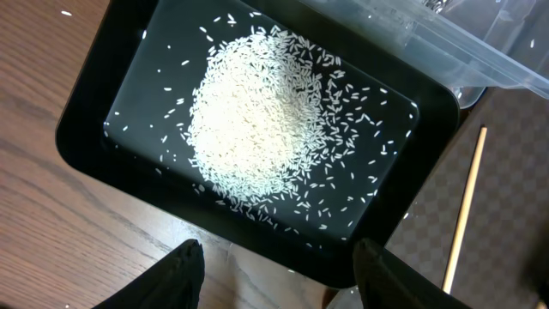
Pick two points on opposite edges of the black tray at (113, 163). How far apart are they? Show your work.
Actual size ≈ 27.8 cm
Edge pixels: (94, 42), (417, 191)
Size in pixels = √((417 − 94)² + (191 − 42)²) = 356 px
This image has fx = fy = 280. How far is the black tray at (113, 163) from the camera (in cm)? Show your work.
Depth = focal length × actual size ÷ size in pixels = 280 × 27.8 ÷ 356 = 21.9 cm
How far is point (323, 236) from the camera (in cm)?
27.2
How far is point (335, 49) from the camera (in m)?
0.240
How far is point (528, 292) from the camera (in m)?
0.293
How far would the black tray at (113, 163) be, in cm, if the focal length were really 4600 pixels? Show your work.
Depth = focal length × actual size ÷ size in pixels = 4600 × 27.8 ÷ 356 = 359.2 cm
